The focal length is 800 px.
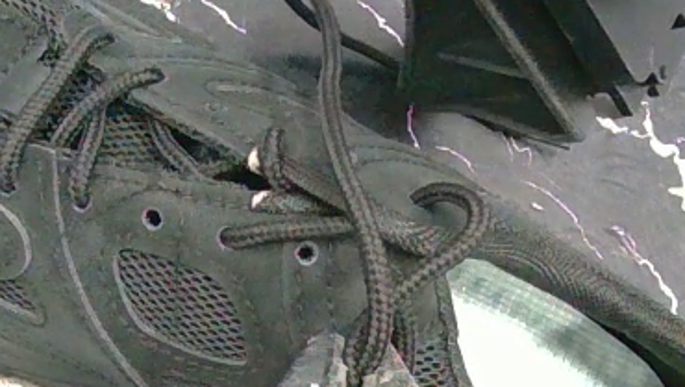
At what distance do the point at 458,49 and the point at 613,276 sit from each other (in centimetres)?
8.0

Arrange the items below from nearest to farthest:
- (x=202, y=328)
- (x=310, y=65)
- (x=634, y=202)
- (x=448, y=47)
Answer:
(x=202, y=328) < (x=448, y=47) < (x=310, y=65) < (x=634, y=202)

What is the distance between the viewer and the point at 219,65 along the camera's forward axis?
0.187 meters

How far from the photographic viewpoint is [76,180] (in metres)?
0.155

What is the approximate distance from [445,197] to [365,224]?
0.70 inches

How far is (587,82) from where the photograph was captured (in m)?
0.200

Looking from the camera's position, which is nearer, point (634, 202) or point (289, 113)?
point (289, 113)

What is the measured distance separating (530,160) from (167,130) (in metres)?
0.162

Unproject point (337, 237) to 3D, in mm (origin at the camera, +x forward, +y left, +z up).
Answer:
(159, 1, -9)

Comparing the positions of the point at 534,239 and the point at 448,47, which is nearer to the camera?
the point at 534,239

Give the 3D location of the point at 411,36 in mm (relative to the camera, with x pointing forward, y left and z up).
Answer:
(229, -20, 44)

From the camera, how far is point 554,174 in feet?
0.961

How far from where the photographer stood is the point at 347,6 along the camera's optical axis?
0.283m

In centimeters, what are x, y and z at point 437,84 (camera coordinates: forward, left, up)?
(24.3, -2.9, 3.2)

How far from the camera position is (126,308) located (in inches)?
6.24

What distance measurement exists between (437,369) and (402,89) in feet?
0.401

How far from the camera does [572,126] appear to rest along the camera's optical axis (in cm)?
20.7

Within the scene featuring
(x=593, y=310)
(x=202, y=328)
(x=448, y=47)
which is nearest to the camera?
(x=202, y=328)

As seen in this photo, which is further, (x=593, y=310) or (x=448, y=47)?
(x=448, y=47)

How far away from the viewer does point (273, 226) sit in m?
0.153

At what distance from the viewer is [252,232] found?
0.498 ft

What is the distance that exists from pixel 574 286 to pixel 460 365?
0.119ft
